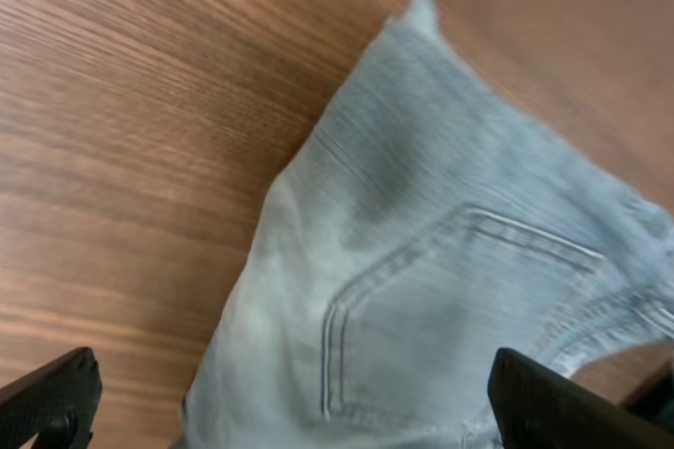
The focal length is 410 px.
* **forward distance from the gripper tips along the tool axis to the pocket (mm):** 137
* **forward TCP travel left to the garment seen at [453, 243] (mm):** 133
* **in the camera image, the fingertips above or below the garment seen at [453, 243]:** below
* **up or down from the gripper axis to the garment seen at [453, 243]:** down
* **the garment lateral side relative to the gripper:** right
